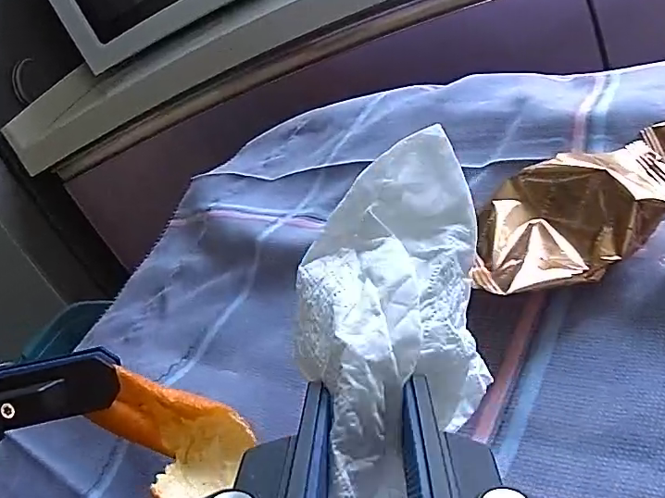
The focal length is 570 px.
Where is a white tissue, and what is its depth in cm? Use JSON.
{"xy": [385, 276], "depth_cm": 13.5}
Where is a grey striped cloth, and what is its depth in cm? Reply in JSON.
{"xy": [627, 410], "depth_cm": 16.7}
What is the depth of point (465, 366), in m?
0.129
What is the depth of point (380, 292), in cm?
13.3
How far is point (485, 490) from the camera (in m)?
0.084
